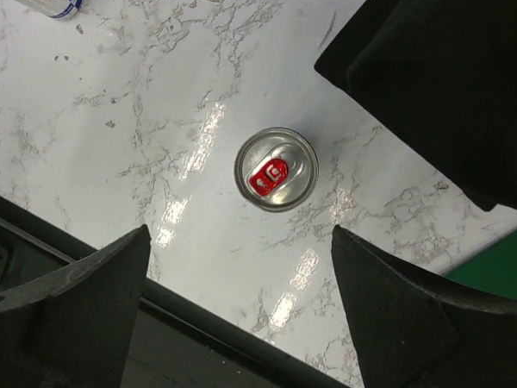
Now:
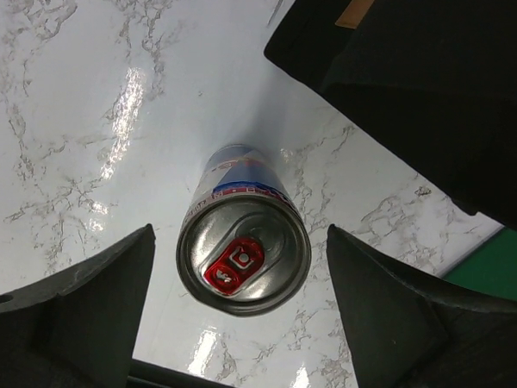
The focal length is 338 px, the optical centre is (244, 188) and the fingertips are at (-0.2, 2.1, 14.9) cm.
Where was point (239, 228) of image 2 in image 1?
[275, 152]
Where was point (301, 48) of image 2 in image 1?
[341, 64]
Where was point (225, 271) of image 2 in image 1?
[262, 179]
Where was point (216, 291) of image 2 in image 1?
[255, 194]
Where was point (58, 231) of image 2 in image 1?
[150, 187]
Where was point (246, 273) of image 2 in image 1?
[275, 183]
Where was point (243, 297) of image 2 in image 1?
[271, 201]
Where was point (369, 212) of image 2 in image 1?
[392, 199]
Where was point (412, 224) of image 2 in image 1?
[430, 214]
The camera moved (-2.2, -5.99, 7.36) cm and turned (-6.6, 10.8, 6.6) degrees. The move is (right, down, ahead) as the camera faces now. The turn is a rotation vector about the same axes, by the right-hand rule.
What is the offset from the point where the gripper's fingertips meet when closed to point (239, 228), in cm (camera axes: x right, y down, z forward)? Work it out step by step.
In image 1: (275, 152)
Lens distortion: small
Corrected for the turn = (275, 152) rotated by (6.6, -10.8, -6.6) degrees = (204, 112)
Shift in y = 112 - 228 = -116 px
Pixels from centre = 112 - 188 = -76 px
Depth = (focal length * move down - pixels from centre * move ahead) / shift = (338 * (-5.99) - (-76) * 7.36) / (-116) = (-2024.62 - (-559.36)) / (-116) = -1465.26 / (-116) = 12.6 cm
Right of the camera = (x - centre x) * depth / focal length = (239 - 244) * 12.6 / 338 = -0.2 cm
Down from the camera = (y - centre y) * depth / focal length = (228 - 188) * 12.6 / 338 = 1.5 cm
From the fingertips = (right, down, depth) - fingertips = (-0.2, 1.5, 12.6) - (-0.2, 2.1, 14.9) = (0.0, -0.6, -2.3) cm
Would the fingertips close on that exact spot? no
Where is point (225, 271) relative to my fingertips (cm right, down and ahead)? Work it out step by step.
In image 1: (262, 179)
Lens distortion: small
Corrected for the turn = (262, 179) rotated by (6.6, -10.8, -6.6) degrees = (194, 141)
Shift in y = 141 - 271 = -130 px
Pixels from centre = 141 - 188 = -47 px
Depth = (focal length * move down - pixels from centre * move ahead) / shift = (338 * (-5.99) - (-47) * 7.36) / (-130) = (-2024.62 - (-345.92)) / (-130) = -1678.7 / (-130) = 12.9 cm
Right of the camera = (x - centre x) * depth / focal length = (225 - 244) * 12.9 / 338 = -0.7 cm
Down from the camera = (y - centre y) * depth / focal length = (271 - 188) * 12.9 / 338 = 3.2 cm
From the fingertips = (right, down, depth) - fingertips = (-0.7, 3.2, 12.9) - (-0.2, 2.1, 14.9) = (-0.5, 1.1, -2.0) cm
Would the fingertips close on that exact spot? yes
